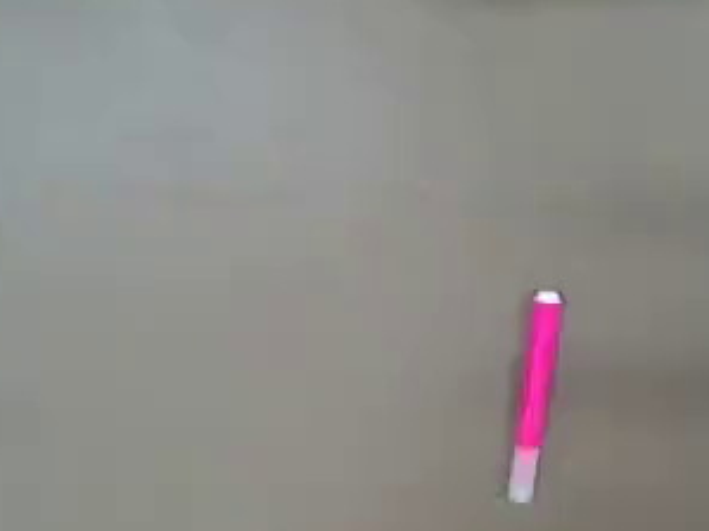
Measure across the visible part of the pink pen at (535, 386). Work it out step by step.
Physical span ≈ 13.3 cm
Edges: (518, 501), (549, 292)
Span in the image = √((549 - 518)² + (501 - 292)²) = 211 px
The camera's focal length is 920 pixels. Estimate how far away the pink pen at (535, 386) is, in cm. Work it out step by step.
Distance from the camera = focal length · physical span / span in the image = 920 · 13.3 / 211 = 58.0 cm
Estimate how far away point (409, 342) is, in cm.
56.5
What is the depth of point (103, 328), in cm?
56.3
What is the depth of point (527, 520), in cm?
59.4
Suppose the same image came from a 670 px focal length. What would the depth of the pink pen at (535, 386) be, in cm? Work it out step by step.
Distance from the camera = focal length · physical span / span in the image = 670 · 13.3 / 211 = 42.2 cm
